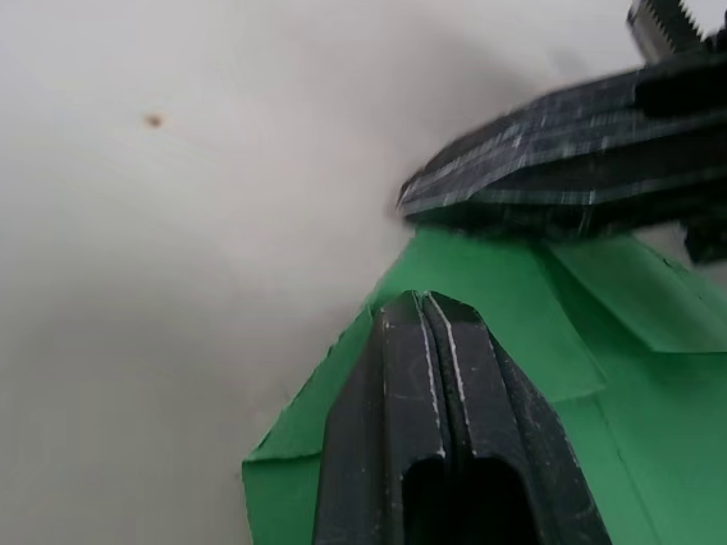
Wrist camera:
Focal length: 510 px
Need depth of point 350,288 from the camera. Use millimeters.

roughly 113 mm

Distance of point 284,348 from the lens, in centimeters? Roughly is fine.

roughly 10 cm

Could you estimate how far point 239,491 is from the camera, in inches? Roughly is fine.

roughly 3 in

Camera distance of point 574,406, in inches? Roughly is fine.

roughly 4 in

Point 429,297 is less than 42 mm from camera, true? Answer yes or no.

no

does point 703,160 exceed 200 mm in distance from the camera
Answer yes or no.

no

